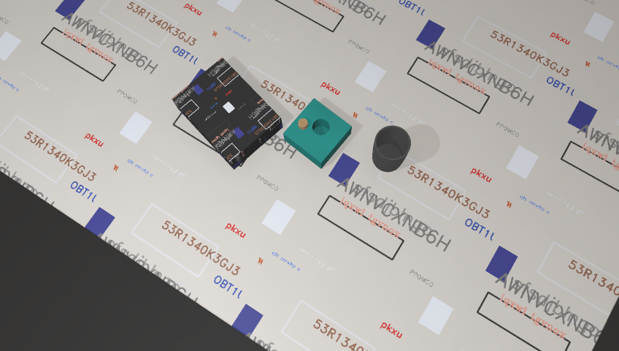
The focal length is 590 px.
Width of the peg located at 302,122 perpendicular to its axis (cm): 1.7 centimeters
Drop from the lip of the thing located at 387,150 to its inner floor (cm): 8.2 centimeters
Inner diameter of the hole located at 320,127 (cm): 3.1 centimeters
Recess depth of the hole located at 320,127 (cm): 3.6 centimeters
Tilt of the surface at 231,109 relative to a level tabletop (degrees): 0°
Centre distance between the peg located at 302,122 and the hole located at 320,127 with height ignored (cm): 3.2 centimeters
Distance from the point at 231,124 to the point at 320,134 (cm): 16.7 centimeters
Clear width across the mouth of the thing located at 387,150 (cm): 5.6 centimeters
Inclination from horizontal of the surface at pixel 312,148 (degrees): 0°
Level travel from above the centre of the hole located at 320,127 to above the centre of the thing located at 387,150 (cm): 13.0 centimeters
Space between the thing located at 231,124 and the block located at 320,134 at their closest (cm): 1.8 centimeters
